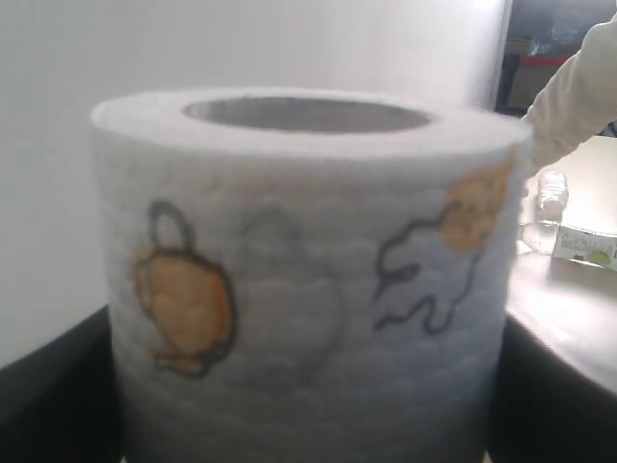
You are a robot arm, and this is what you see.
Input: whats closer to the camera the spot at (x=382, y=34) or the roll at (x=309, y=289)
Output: the roll at (x=309, y=289)
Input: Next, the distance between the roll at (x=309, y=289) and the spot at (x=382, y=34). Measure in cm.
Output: 98.2 cm
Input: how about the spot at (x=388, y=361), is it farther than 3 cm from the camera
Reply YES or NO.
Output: YES
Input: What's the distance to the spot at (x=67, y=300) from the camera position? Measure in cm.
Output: 45.0 cm
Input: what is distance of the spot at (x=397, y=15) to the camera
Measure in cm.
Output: 101.2 cm
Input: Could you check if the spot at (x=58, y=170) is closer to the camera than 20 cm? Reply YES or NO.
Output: NO
